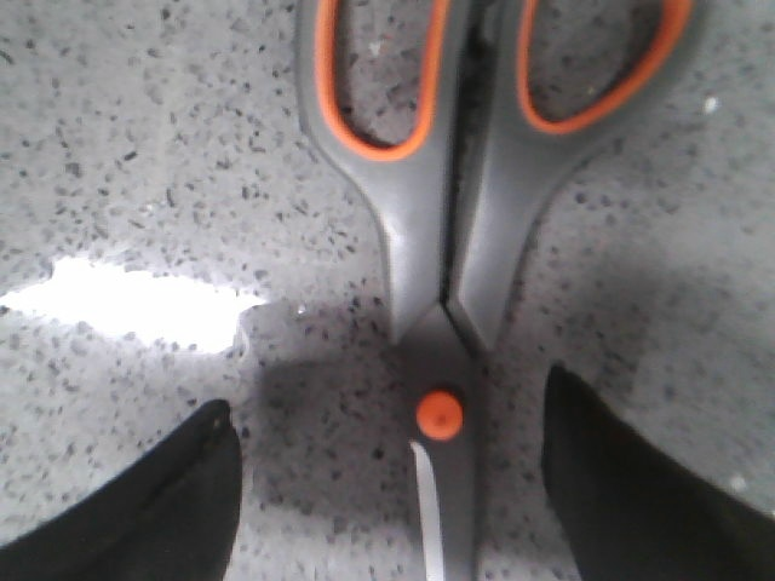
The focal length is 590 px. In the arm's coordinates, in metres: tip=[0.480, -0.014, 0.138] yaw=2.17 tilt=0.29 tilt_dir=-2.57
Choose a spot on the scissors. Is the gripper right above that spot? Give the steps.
Scissors: at (451, 272)
Going straight down, the gripper lands at: (397, 415)
Gap right in the image ≈ 0.012 m
Gap up in the image ≈ 0.032 m
Image right, in the arm's axes = (cos(yaw), sin(yaw)) = (cos(2.17), sin(2.17)) = (-0.564, 0.826)
Image up, in the arm's axes = (-sin(yaw), cos(yaw)) = (-0.826, -0.564)
Move = gap right × image right + gap up × image up = 0.012 × (-0.564, 0.826) + 0.032 × (-0.826, -0.564) = (-0.033, -0.008) m
Target = tip + move = (0.480, -0.014) + (-0.033, -0.008) = (0.447, -0.022) m
Distance to move = √((-0.033)² + (-0.008)²) = 0.034 m
Lined up (within 0.02 m)? 0.034 ≥ 0.02, so no
